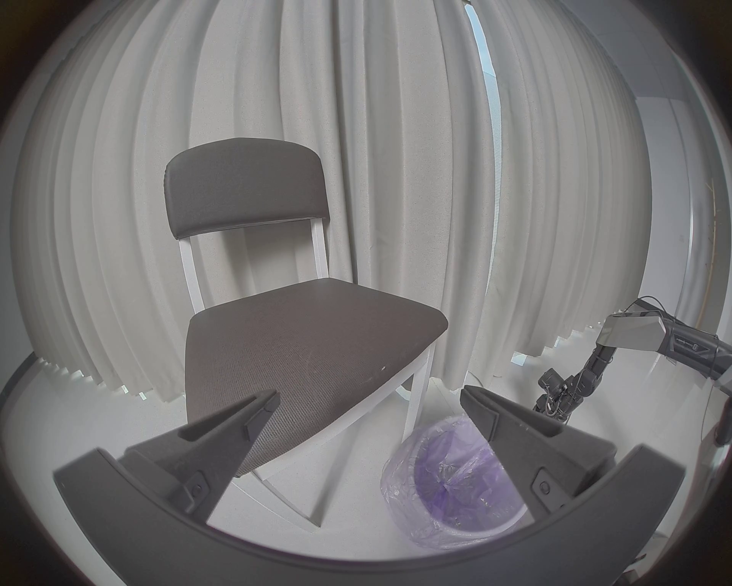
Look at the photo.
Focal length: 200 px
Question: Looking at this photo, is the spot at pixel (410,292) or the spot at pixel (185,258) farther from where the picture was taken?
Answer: My answer is the spot at pixel (410,292).

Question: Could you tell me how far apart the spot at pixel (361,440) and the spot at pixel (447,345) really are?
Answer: That's roughly 0.420 m.

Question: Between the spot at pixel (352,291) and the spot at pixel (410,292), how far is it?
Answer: Just about 0.218 m.

